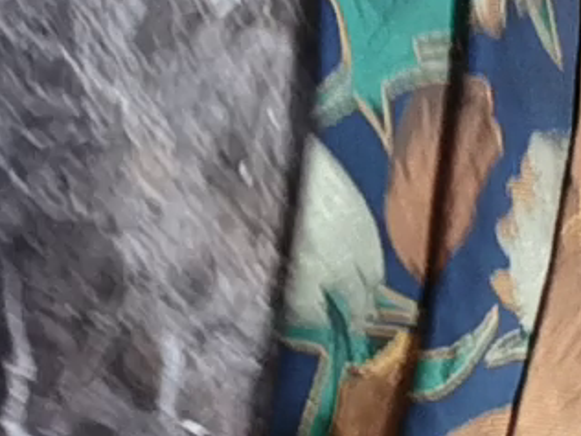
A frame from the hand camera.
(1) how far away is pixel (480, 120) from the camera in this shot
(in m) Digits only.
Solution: 0.111
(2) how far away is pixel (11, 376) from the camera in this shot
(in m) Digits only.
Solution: 0.118
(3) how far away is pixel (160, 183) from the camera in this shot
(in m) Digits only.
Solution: 0.117
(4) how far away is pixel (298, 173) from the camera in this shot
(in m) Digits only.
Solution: 0.118
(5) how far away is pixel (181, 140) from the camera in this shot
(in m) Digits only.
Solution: 0.117
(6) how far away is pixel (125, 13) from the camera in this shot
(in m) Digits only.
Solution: 0.116
